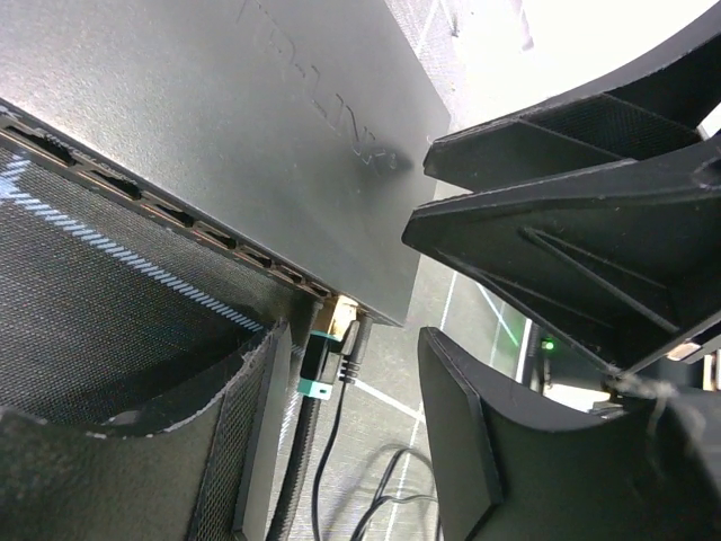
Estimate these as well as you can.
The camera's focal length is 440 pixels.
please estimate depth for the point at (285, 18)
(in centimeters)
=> roughly 11.3 cm
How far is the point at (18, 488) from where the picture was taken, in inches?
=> roughly 1.3 in
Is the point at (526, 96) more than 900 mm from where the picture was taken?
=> nope
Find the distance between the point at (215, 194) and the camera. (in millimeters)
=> roughly 99 mm
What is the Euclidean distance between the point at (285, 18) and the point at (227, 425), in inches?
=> roughly 3.9 in
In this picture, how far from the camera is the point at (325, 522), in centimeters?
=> roughly 18.2 cm
